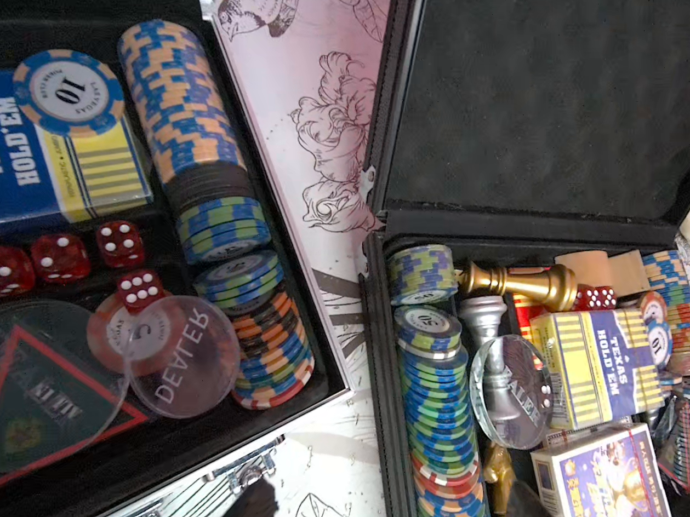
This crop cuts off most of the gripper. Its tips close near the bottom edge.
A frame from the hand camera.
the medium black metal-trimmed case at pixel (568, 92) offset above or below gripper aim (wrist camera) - 0.089 m up
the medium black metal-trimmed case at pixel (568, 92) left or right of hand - Right
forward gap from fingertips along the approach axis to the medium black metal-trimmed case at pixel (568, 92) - 0.177 m
